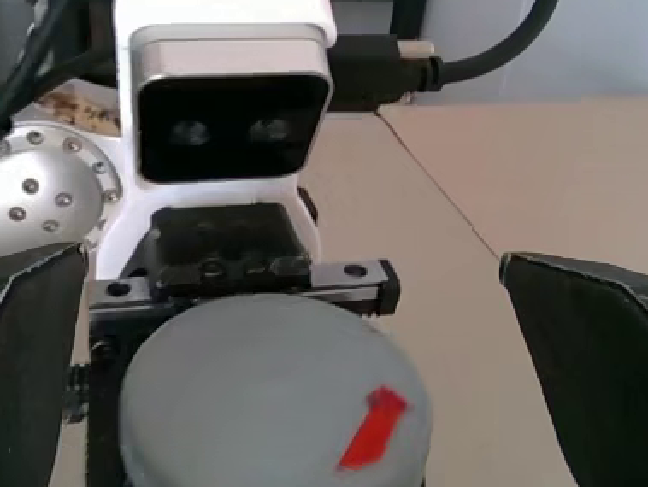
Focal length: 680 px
distance camera the lid at (274,410)
Report lengths in centimetres.
Answer: 9.0 cm
Identify the one closer to the camera: the surface at (589,383) or the surface at (161,252).
Answer: the surface at (589,383)
Which one is more distant from the lens: the surface at (154,299) or the surface at (306,428)?
Answer: the surface at (154,299)
